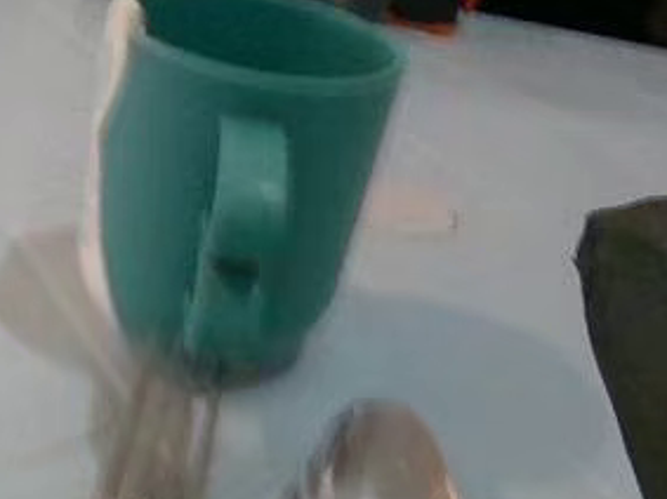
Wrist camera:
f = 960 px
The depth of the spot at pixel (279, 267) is 23 cm.
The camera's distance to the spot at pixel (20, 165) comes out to 35 cm.
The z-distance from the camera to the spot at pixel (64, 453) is 23 cm.
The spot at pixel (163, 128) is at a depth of 22 cm.
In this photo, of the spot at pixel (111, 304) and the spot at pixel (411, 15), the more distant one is the spot at pixel (411, 15).
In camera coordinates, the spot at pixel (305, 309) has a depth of 25 cm.
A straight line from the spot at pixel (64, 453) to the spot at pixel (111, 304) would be 4 cm long.
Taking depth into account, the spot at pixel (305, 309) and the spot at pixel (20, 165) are 16 cm apart.
